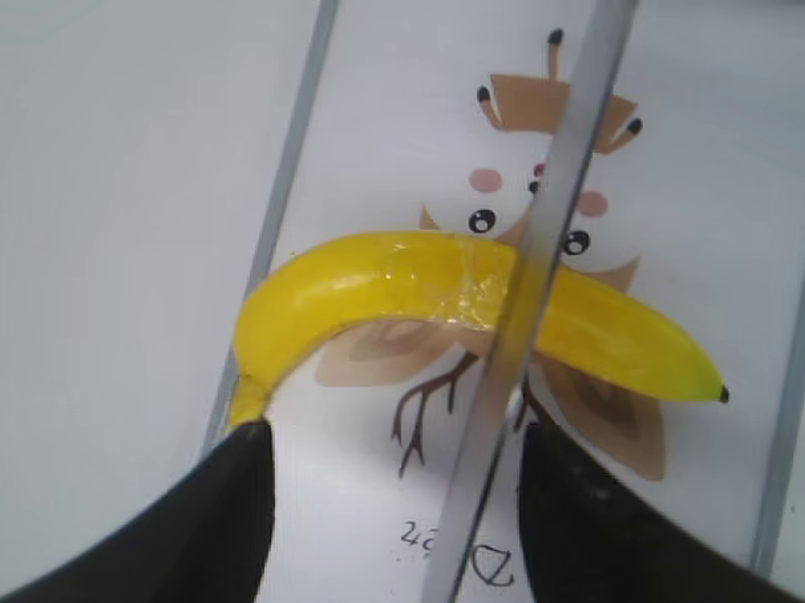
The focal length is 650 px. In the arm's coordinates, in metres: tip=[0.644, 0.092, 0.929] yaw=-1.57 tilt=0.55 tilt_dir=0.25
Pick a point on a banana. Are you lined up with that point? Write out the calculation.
Banana: at (393, 279)
Spot straight below the gripper: (444, 441)
Error right in the image ≈ -0.015 m
Error up in the image ≈ 0.059 m
Image right, in the arm's axes = (cos(yaw), sin(yaw)) = (cos(-1.57), sin(-1.57)) = (0.001, -1.000)
Image up, in the arm's axes = (-sin(yaw), cos(yaw)) = (1.000, 0.001)
Move = error right × image right + error up × image up = -0.015 × (0.001, -1.000) + 0.059 × (1.000, 0.001) = (0.059, 0.015) m
New position = tip + move = (0.644, 0.092) + (0.059, 0.015) = (0.703, 0.107) m
Length of the move = √(0.059² + 0.015²) = 0.061 m
Lined up (within 0.02 m)? 0.061 ≥ 0.02, so no
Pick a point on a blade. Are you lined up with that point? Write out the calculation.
Blade: at (539, 226)
Spot straight below the gripper: (444, 441)
Error right in the image ≈ 0.040 m
Error up in the image ≈ 0.084 m
Image right, in the arm's axes = (cos(yaw), sin(yaw)) = (cos(-1.57), sin(-1.57)) = (0.001, -1.000)
Image up, in the arm's axes = (-sin(yaw), cos(yaw)) = (1.000, 0.001)
Move = error right × image right + error up × image up = 0.040 × (0.001, -1.000) + 0.084 × (1.000, 0.001) = (0.084, -0.040) m
New position = tip + move = (0.644, 0.092) + (0.084, -0.040) = (0.728, 0.052) m
Length of the move = √(0.084² + (-0.040)²) = 0.093 m
Lined up (within 0.02 m)? 0.093 ≥ 0.02, so no
